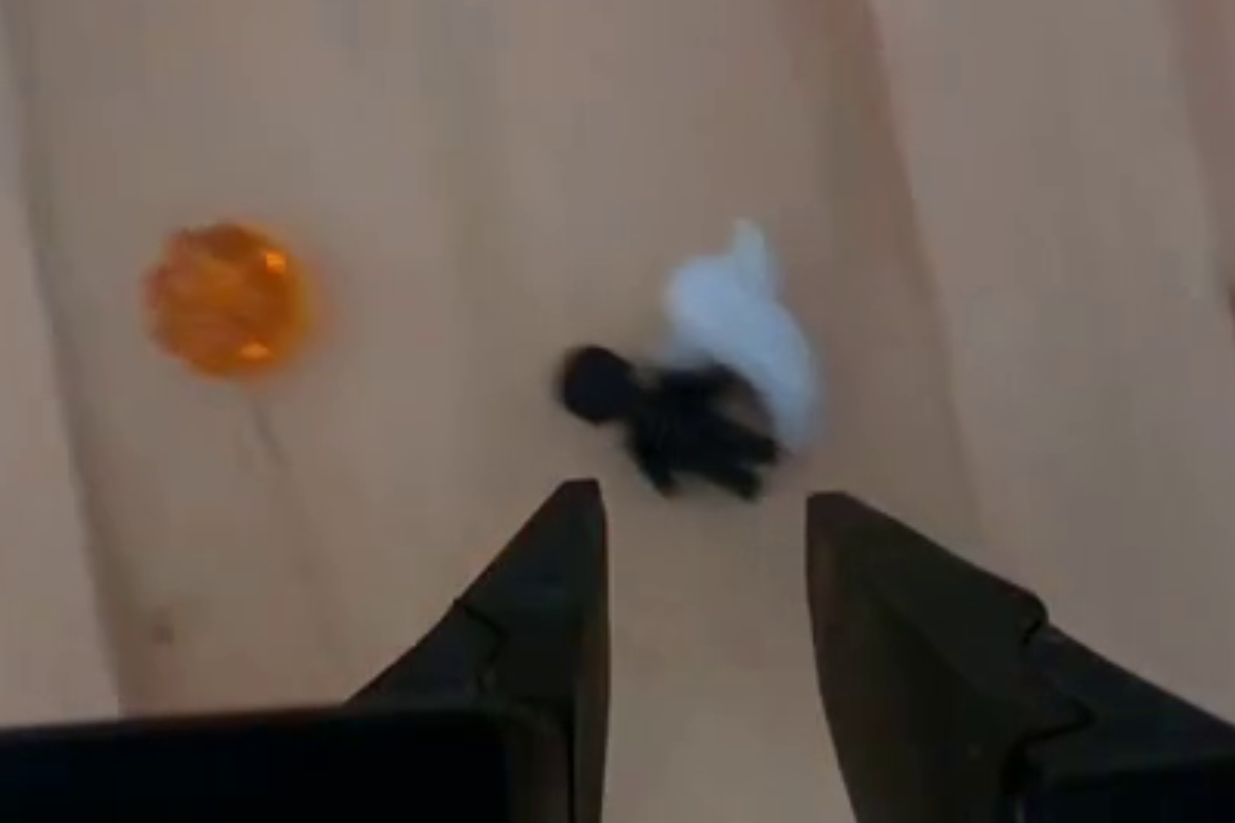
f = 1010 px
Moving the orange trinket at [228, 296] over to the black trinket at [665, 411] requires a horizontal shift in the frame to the right.
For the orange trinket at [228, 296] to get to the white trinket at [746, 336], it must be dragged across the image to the right.
